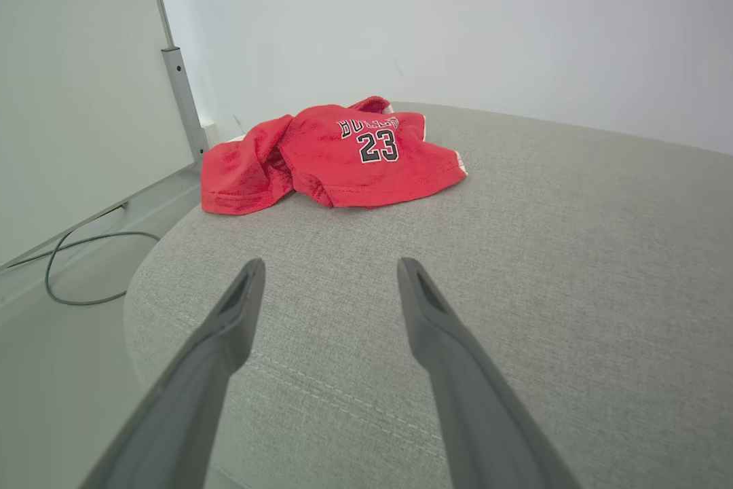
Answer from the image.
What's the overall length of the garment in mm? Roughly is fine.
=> 211mm
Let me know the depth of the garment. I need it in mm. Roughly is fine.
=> 281mm
